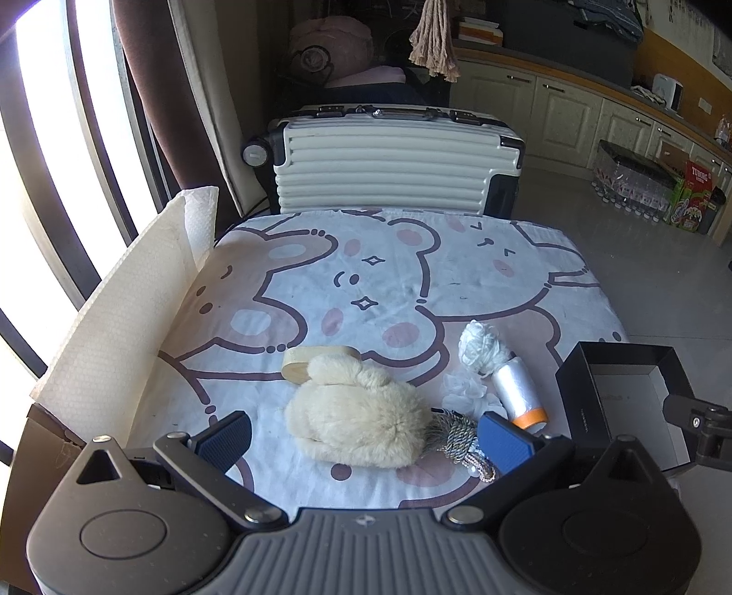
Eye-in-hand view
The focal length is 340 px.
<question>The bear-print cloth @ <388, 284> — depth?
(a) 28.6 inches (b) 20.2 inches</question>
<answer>b</answer>
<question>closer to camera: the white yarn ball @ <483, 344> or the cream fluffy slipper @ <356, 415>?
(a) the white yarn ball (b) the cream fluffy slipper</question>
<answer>b</answer>
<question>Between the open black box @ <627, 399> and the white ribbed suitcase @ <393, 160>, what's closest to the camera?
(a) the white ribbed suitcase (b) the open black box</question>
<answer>b</answer>
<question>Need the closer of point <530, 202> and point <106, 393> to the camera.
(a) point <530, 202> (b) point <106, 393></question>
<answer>b</answer>
